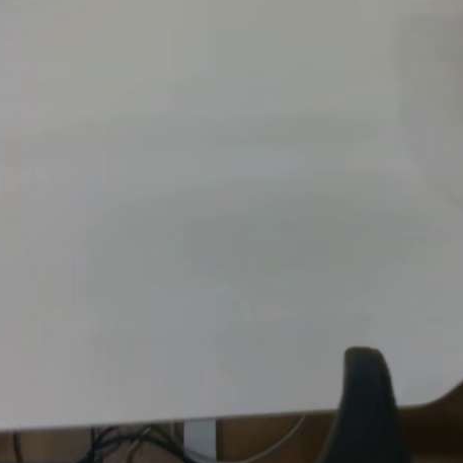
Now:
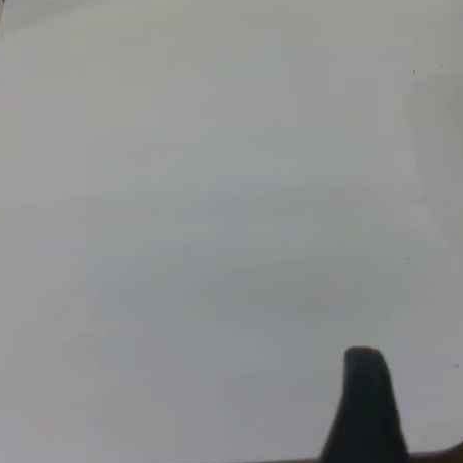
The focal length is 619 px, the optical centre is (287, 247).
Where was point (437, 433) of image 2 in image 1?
[420, 387]
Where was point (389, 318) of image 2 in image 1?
[373, 274]
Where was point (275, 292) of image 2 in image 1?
[256, 248]
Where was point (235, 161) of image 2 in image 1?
[212, 111]
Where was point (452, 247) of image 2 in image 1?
[437, 200]
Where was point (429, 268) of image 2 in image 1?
[413, 222]
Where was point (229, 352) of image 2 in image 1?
[211, 310]
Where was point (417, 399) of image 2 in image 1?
[401, 354]
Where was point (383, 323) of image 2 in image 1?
[366, 279]
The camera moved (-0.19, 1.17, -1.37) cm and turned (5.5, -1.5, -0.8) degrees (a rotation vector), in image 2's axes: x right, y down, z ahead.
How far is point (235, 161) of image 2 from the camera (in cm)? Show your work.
Match in image 1: (212, 111)
Lens distortion: small
Corrected for the turn = (212, 111) rotated by (-5.5, 1.5, 0.8) degrees = (231, 172)
Disparity in y = 172 − 161 = 11 px
Pixels from centre = 172 − 247 = -75 px
Depth = (focal length × move down − pixels from centre × move ahead) ÷ disparity = (619 × 1.17 − (-75) × (-1.37)) ÷ 11 = (724.23 − 102.75) ÷ 11 = 621.48 ÷ 11 = 56.5 cm
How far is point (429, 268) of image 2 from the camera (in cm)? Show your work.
Match in image 1: (413, 222)
Lens distortion: small
Corrected for the turn = (413, 222) rotated by (-5.5, 1.5, 0.8) degrees = (430, 283)
Disparity in y = 283 − 268 = 15 px
Pixels from centre = 283 − 247 = 36 px
Depth = (focal length × move down − pixels from centre × move ahead) ÷ disparity = (619 × 1.17 − 36 × (-1.37)) ÷ 15 = (724.23 − (-49.32)) ÷ 15 = 773.55 ÷ 15 = 51.6 cm
